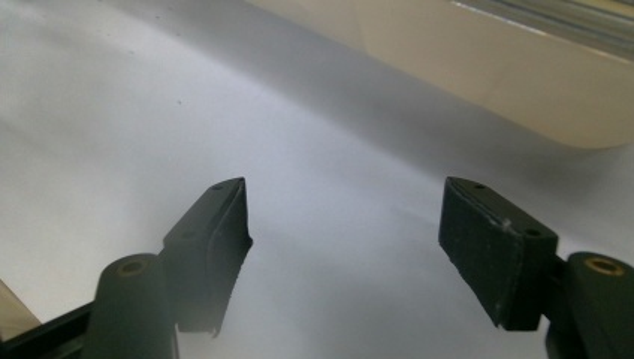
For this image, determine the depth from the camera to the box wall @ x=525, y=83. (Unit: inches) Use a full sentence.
The box wall @ x=525, y=83 has a depth from the camera of 4.2 in.
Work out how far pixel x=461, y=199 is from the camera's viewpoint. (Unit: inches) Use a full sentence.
The distance from the camera to pixel x=461, y=199 is 3.6 in.
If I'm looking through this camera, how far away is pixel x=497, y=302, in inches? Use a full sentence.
The range from the camera to pixel x=497, y=302 is 3.0 in.
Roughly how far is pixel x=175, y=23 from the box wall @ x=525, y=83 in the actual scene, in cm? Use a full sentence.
The direct distance between pixel x=175, y=23 and the box wall @ x=525, y=83 works out to 18.7 cm.
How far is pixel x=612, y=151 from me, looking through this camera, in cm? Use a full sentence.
In camera coordinates, pixel x=612, y=151 has a depth of 12.6 cm.
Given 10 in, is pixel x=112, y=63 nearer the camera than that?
yes
